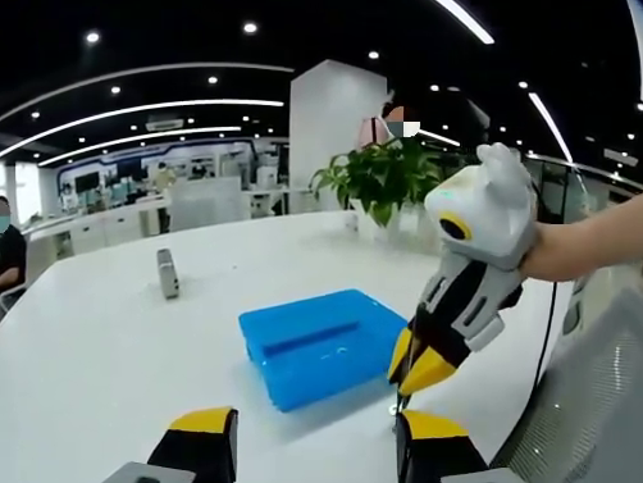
farther item, the spot at (489, 151) vs the spot at (276, 268): spot at (276, 268)
the spot at (292, 250) to the spot at (159, 405) depth separation (meters): 0.520
depth reading for the spot at (217, 263) (meters): 0.629
the spot at (373, 162) camera depth (meters): 0.724
depth reading for the spot at (218, 253) (meters): 0.706
the spot at (292, 250) ↔ the spot at (373, 162) distance (meters): 0.331
real distance the spot at (159, 405) to the spot at (218, 253) (meters): 0.532
